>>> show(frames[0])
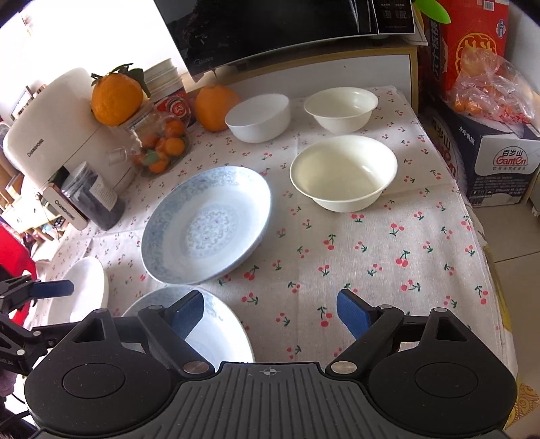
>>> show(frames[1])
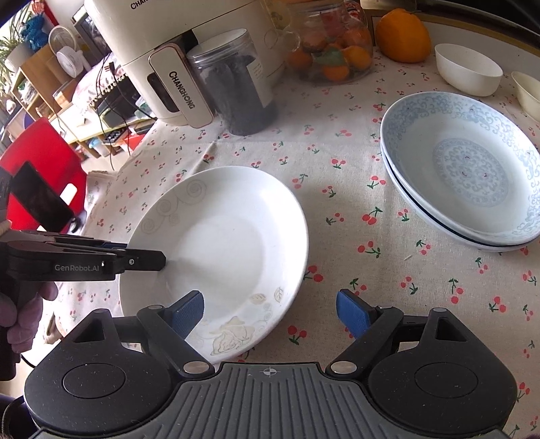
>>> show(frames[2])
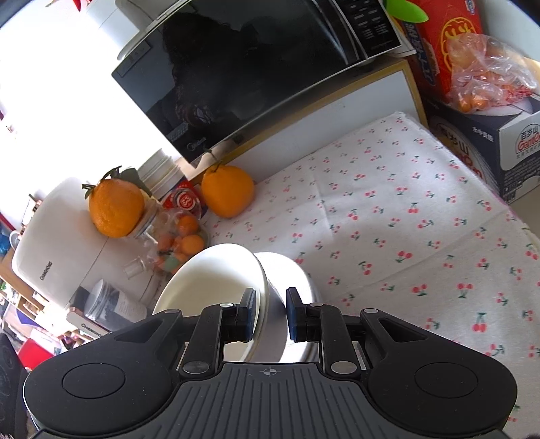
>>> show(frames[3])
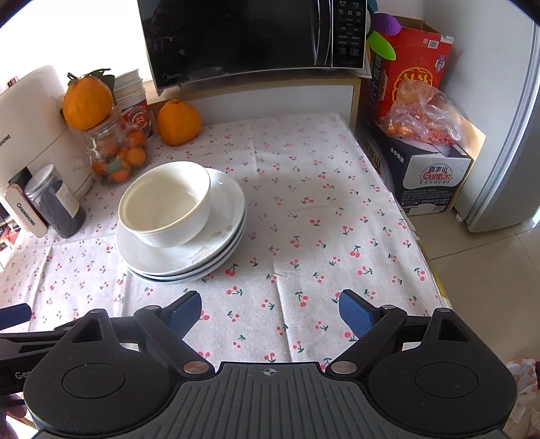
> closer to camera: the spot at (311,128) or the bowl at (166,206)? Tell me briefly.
Closer: the bowl at (166,206)
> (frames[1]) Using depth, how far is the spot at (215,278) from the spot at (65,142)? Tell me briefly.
It's about 47.7 centimetres.
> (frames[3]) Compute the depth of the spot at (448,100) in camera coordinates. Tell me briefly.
That's 50.7 centimetres.
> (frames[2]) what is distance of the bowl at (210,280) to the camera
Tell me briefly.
The depth is 18.1 centimetres.
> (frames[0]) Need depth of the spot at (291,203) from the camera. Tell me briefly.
Close to 29.7 centimetres.
